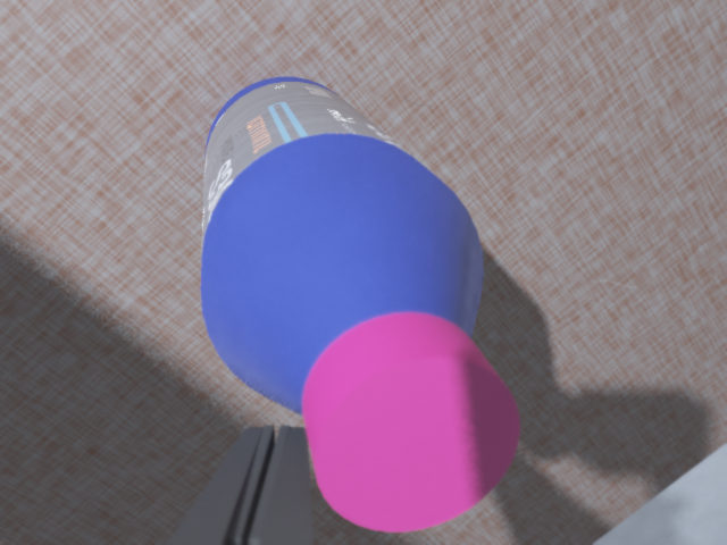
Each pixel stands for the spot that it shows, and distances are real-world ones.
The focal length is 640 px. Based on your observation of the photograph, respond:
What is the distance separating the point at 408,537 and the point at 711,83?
26.0 centimetres

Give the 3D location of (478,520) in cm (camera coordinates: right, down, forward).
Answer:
(6.2, 13.3, 34.2)

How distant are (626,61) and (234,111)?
0.160m

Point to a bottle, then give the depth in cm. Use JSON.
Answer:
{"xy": [347, 263], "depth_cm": 10.6}

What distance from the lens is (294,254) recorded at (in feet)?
0.363

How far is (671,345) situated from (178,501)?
252mm

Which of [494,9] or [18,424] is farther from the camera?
[18,424]

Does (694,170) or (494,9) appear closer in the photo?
(494,9)

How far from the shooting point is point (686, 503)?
4.733 feet

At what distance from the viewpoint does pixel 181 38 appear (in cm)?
21.8

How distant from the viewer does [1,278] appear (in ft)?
0.778

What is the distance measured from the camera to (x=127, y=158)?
0.754 feet

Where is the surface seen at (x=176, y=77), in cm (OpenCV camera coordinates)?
(-6.5, -6.8, 22.3)

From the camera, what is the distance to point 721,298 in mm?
317

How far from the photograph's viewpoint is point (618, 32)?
0.251m

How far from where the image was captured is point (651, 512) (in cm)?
142.9

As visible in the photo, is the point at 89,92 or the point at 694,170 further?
the point at 694,170

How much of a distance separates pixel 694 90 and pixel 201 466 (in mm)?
270
